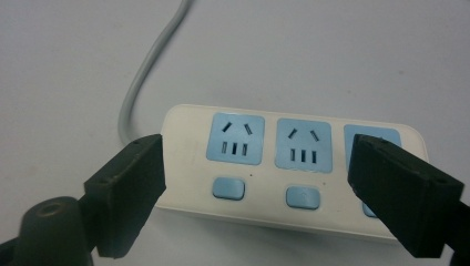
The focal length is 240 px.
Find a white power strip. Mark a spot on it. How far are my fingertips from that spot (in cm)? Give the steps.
Where the fingertips would meet: pixel (253, 146), depth: about 11.2 cm
White power strip: pixel (256, 163), depth: about 14.6 cm
Ahead = object depth - fingertip depth = 14.6 - 11.2 = 3.4 cm
Right of the fingertips: about 0.4 cm
Down from the fingertips: about 1.2 cm
Total distance = sqrt(ahead^2 + right^2 + down^2) = sqrt(3.4^2 + 0.4^2 + 1.2^2) = 3.6 cm
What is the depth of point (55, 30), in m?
0.251
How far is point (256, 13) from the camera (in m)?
0.248
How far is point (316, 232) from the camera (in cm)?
13.3
